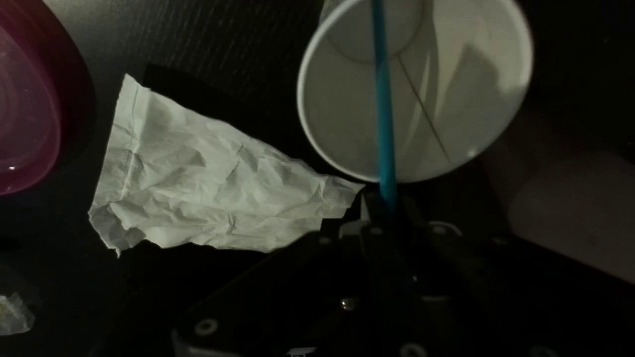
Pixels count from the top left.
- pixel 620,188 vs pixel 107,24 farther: Pixel 107,24.
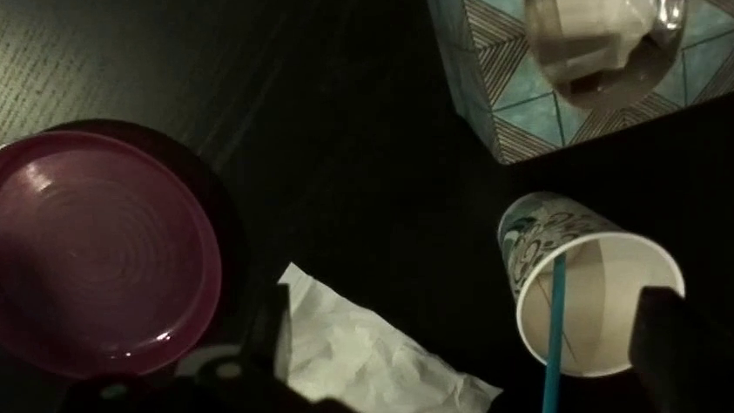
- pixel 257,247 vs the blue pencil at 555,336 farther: Pixel 257,247.
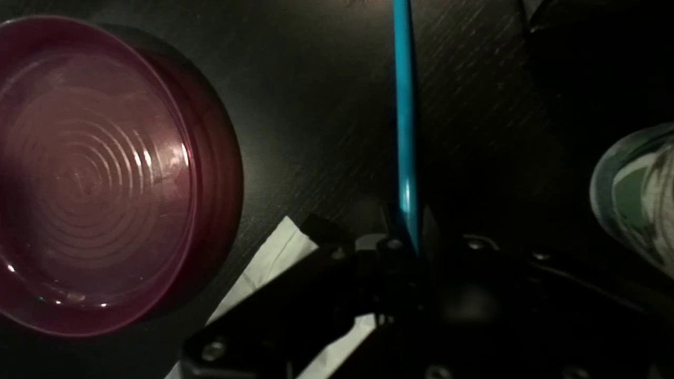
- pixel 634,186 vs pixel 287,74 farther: Pixel 287,74.
